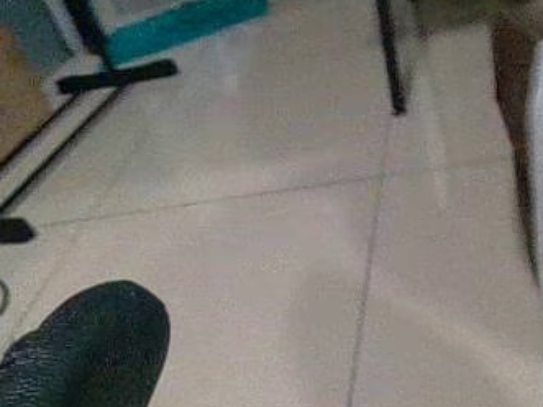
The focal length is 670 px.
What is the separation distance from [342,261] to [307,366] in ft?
0.598

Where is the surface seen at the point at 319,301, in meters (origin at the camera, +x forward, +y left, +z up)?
(0.886, -0.065, -0.131)

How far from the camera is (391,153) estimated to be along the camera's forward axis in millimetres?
1114

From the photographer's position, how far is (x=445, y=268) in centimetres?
85.8

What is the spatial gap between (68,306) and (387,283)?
81.0cm

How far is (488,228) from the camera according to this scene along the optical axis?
2.914 feet

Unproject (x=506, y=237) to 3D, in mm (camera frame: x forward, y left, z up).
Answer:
(866, -311, -44)

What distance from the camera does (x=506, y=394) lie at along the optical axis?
684 millimetres

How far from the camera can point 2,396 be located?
6.6 cm

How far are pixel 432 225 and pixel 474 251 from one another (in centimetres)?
8.6

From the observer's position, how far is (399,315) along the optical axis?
0.820 m

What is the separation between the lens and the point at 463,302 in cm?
80.4

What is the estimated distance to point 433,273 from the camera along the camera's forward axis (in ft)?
2.810

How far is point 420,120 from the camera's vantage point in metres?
1.169

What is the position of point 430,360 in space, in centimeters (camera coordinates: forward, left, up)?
(75.4, -18.6, -18.2)
